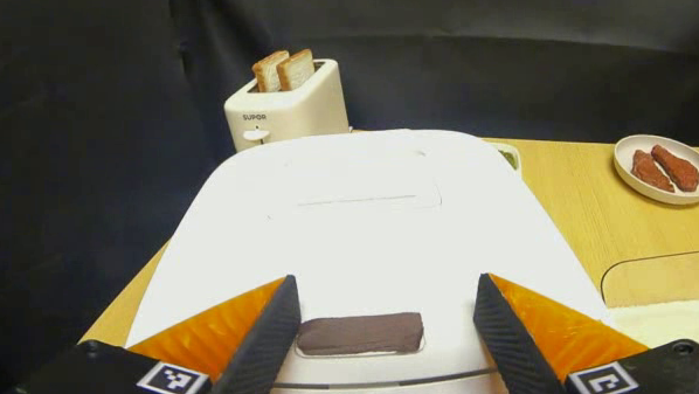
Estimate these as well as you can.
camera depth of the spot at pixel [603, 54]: 52.1 centimeters
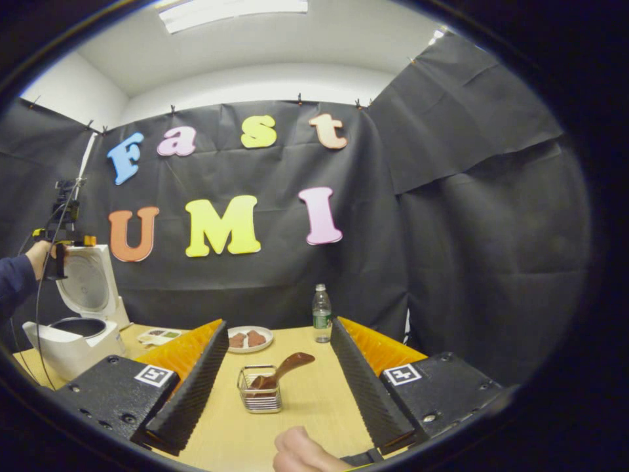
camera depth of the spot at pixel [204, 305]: 58.7 centimeters
